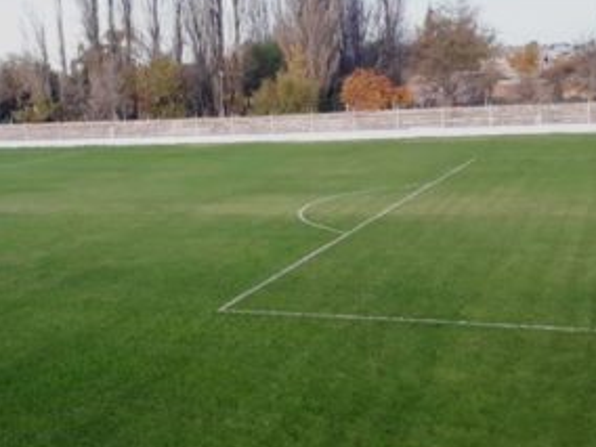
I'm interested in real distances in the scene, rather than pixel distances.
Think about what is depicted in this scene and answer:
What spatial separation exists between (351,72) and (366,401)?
54102mm

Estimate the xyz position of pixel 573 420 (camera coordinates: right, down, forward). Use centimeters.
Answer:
(244, 177, 947)

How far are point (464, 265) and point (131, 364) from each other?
22.5 ft

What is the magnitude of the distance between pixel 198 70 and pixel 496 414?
53.6 metres

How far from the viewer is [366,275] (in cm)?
1561

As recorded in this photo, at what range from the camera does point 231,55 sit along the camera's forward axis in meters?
61.6

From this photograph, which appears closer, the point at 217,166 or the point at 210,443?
the point at 210,443

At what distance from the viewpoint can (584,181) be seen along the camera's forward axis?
26.7 meters

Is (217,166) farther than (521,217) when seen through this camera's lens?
Yes

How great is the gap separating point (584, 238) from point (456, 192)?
285 inches

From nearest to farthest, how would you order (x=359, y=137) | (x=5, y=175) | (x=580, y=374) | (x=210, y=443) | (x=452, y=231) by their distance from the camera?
(x=210, y=443) → (x=580, y=374) → (x=452, y=231) → (x=5, y=175) → (x=359, y=137)

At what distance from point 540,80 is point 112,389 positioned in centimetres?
6889

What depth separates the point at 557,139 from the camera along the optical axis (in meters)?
40.4

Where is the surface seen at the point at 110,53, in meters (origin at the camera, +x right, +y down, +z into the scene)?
(-11.56, -10.54, 61.12)

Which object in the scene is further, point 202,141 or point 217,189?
point 202,141

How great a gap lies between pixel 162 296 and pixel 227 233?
5676mm

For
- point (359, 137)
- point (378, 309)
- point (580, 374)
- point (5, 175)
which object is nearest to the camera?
point (580, 374)

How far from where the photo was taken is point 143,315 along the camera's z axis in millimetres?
13353

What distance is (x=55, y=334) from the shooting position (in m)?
12.4

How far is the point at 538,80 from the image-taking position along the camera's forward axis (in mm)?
75769

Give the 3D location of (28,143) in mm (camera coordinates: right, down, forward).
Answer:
(-13483, -4018, 49110)

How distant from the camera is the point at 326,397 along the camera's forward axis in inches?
397

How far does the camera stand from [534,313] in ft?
43.4
